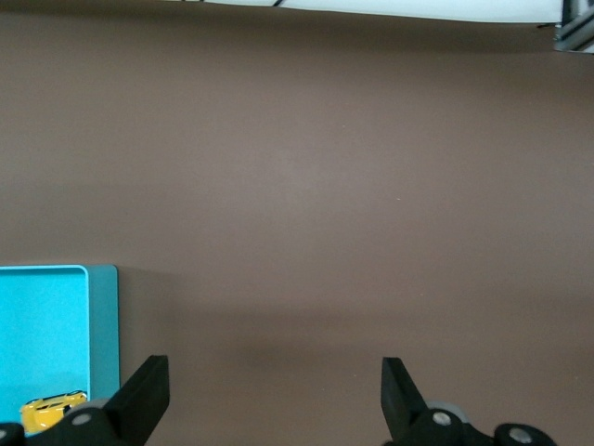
Find the depth of the spot at pixel (85,184). Use m. Tell me briefly.

The depth is 0.598 metres.

Find the depth of the spot at pixel (483,290). Use m. Tell me briefly.

The depth is 0.605 metres.

Find the depth of the spot at pixel (423,199). Use m. Tell me briefly.

The depth is 0.603 metres.

Find the depth of the spot at pixel (251,109). Use m. Tell me briefly.

The depth is 0.600 metres.

Find the depth of the spot at pixel (321,369). Use m. Tell me briefly.

The depth is 0.604 metres.

Find the depth of the spot at pixel (347,166). Use m. Tell me briefly.

The depth is 0.601 metres.

Report the depth value at the spot at pixel (61,163). Use m. Tell me briefly.

Estimated at 0.598 metres.

How much is the distance from the spot at pixel (483,290) to the spot at pixel (85,184)? Use m. Tell me briefly.

Around 0.692 metres, point to point.

